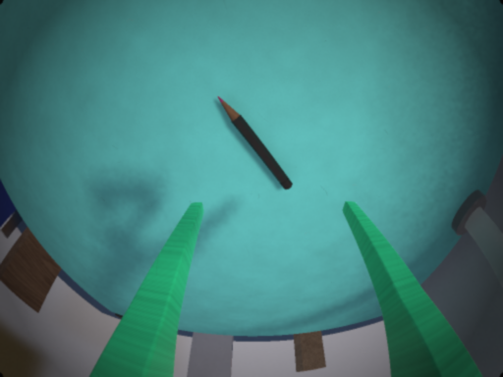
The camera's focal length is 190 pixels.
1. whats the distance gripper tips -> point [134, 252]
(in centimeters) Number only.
25.2
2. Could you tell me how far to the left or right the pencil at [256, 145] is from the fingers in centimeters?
left by 0.7
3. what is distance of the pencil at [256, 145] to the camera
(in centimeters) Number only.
13.7
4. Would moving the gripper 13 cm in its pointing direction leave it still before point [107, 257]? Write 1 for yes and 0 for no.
0
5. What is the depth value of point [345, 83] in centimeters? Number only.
11.5
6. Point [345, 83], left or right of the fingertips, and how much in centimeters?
right by 5.7
